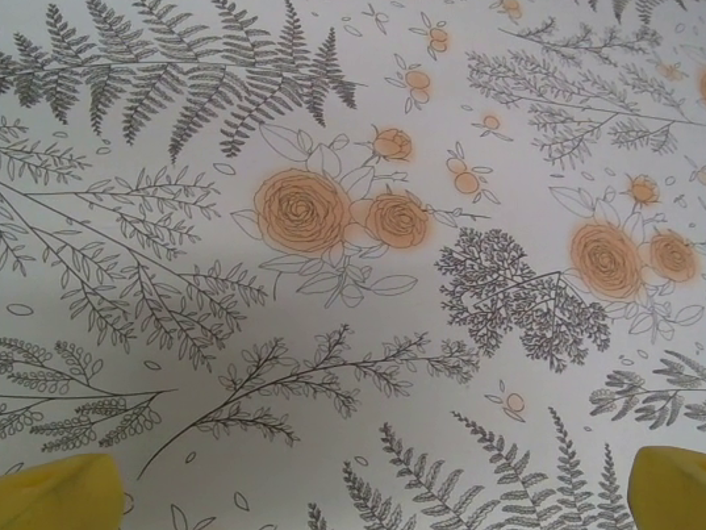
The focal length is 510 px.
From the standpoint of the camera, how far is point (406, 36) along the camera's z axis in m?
0.27

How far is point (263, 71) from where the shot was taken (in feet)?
0.78

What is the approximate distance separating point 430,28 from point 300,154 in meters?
0.12

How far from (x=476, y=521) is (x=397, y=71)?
0.21 m

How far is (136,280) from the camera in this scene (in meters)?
0.18

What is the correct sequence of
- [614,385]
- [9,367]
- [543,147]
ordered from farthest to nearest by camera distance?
[543,147], [614,385], [9,367]

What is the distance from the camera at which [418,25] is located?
276 mm

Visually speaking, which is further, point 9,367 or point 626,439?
point 626,439

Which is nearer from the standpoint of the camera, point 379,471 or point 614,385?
point 379,471

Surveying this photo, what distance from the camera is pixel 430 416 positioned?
18.9 centimetres

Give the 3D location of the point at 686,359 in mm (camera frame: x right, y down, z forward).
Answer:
(155, 44, 230)

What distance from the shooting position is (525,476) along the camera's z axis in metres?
0.19

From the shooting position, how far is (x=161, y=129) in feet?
0.70

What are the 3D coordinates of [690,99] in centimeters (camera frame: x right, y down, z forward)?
(20.7, -10.2, 31.0)

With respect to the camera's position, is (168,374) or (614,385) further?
(614,385)

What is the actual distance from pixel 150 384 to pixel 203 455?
0.03 metres

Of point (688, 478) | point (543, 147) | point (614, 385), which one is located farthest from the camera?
point (543, 147)

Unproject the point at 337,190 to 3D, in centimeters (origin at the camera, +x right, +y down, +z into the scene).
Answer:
(-0.7, -3.2, 22.2)

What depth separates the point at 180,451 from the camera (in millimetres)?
166

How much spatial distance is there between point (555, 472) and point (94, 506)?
0.549 feet

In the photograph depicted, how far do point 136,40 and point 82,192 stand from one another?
7.9cm

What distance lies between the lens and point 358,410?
184 mm

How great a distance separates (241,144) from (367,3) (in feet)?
0.38
